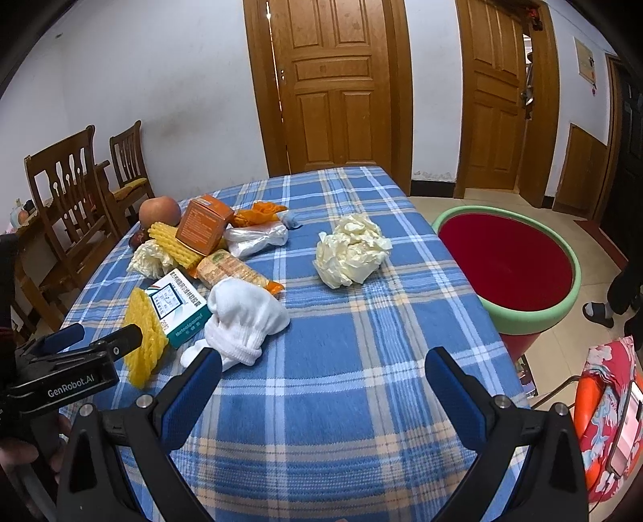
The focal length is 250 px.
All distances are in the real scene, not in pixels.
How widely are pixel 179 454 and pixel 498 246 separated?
53.0 cm

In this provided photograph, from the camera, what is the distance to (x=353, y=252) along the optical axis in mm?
207

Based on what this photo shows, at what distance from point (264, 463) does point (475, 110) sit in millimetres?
2196

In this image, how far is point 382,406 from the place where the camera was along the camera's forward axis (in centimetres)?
13.9

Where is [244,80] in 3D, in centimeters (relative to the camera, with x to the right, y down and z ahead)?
(-48.9, -124.8, 112.2)

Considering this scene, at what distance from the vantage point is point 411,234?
0.273 meters

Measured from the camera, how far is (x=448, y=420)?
123 millimetres

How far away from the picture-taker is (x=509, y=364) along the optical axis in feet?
0.461

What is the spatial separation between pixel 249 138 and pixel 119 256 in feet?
4.623

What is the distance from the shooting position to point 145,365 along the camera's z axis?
0.152 m

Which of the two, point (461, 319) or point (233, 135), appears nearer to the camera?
point (461, 319)

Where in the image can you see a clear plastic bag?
(257, 237)

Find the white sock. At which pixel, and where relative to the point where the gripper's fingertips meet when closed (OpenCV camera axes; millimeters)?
[245,317], offset (-53, -11, 32)

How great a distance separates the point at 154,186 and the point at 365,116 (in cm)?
173.6

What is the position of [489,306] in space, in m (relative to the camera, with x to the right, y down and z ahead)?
(0.181, 0.029, 0.222)

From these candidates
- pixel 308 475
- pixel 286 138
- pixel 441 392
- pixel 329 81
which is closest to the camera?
pixel 441 392

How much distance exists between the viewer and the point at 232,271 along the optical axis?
223 millimetres

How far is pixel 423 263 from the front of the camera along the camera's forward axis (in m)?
0.235

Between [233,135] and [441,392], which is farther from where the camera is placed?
[233,135]
